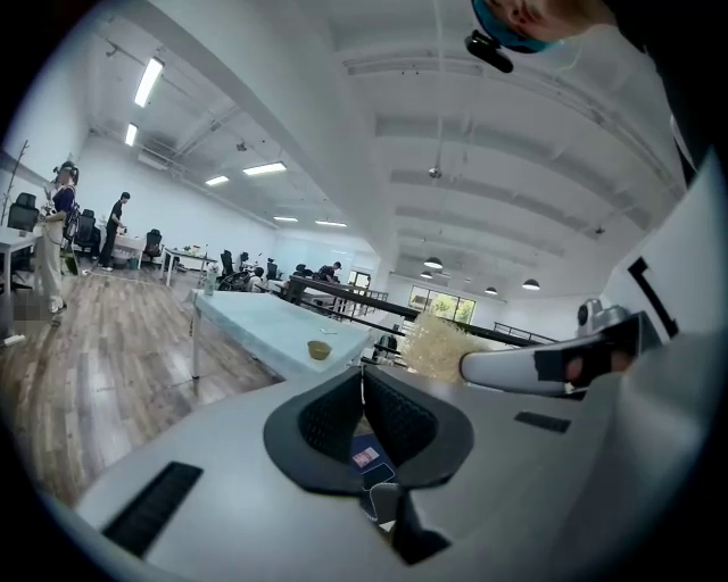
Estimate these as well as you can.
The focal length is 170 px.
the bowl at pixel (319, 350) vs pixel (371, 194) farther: pixel (371, 194)
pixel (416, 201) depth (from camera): 434 cm
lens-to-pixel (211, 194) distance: 396 cm
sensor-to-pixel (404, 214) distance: 498 cm
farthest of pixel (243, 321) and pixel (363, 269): pixel (363, 269)
